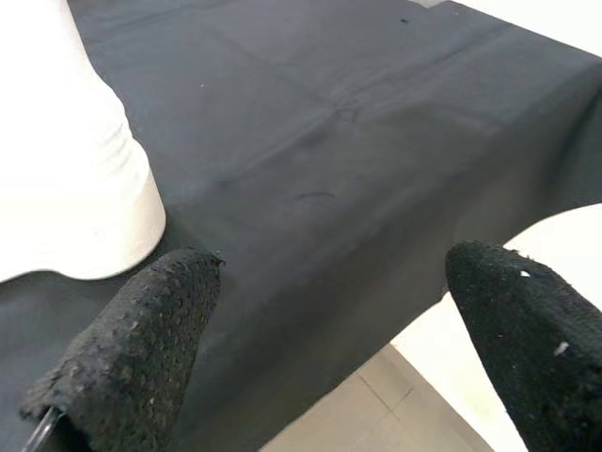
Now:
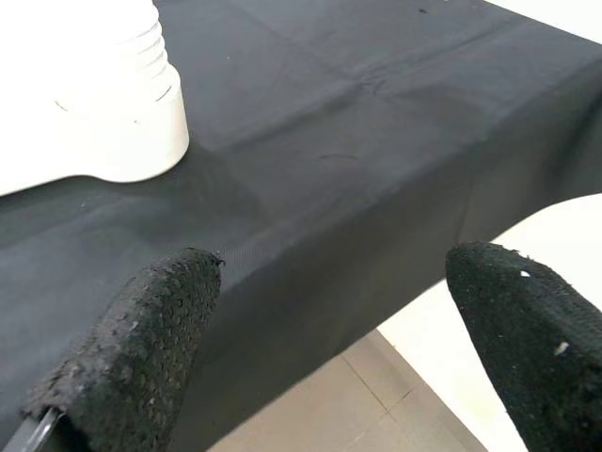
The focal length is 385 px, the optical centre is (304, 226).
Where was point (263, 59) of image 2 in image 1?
[238, 86]
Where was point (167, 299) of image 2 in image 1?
on the gripper
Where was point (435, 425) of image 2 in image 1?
[438, 421]
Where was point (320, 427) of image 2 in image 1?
[323, 429]
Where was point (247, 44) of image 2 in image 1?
[222, 69]
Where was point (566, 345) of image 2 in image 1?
on the gripper
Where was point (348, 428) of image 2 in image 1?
[351, 429]
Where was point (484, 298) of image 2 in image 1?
on the gripper
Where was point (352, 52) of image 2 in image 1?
[330, 72]
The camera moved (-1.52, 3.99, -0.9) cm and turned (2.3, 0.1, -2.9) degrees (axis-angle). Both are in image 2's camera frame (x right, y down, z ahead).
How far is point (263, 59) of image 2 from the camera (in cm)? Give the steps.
Match in image 1: (238, 86)
Lens distortion: small
Corrected for the turn = (238, 86) rotated by (-2.3, -0.1, 2.9) degrees = (245, 100)
Disparity in y = 100 - 59 = 41 px
Pixels from centre = 100 - 226 = -126 px
Depth = (focal length * move down - pixels from centre * move ahead) / disparity = (385 * 3.99 - (-126) * (-0.9)) / 41 = (1536.15 - 113.4) / 41 = 1422.75 / 41 = 34.7 cm
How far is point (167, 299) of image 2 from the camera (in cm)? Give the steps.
Match in image 1: it moves with the camera, so can't triangulate
Estimated depth ≈ 7.3 cm
